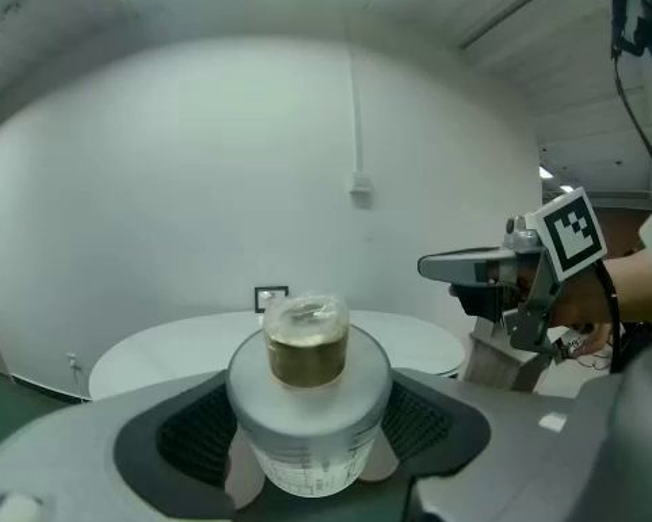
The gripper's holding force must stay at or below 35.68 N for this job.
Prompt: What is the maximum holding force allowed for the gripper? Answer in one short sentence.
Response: The maximum holding force allowed is 35.68 N.

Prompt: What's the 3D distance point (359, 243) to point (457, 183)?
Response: approx. 75.4 centimetres

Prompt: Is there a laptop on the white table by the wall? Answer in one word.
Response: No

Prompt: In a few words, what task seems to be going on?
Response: Gripping or handling a container

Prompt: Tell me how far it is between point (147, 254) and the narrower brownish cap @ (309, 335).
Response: approx. 105.0 centimetres

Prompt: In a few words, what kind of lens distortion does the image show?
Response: Strong wide-angle, fisheye-like curving

